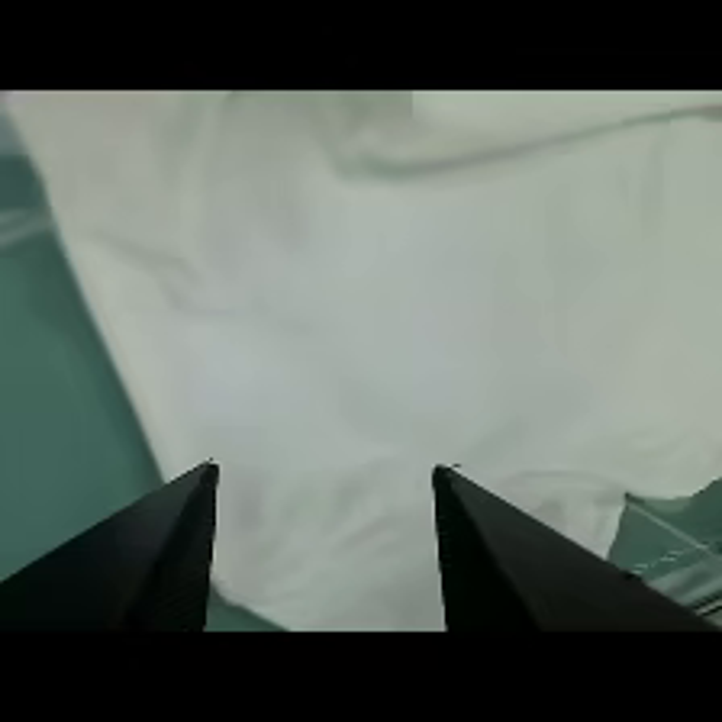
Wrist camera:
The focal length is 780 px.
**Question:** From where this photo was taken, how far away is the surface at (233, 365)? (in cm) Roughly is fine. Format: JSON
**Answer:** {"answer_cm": 24}

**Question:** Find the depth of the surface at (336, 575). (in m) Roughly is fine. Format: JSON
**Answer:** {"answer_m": 0.32}

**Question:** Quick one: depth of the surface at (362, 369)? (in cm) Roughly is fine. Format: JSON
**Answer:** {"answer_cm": 26}

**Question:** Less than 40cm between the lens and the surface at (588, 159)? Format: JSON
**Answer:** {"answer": true}

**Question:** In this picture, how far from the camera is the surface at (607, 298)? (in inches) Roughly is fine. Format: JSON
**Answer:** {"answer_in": 13}

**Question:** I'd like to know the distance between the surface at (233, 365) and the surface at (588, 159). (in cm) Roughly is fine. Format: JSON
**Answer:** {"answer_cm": 15}

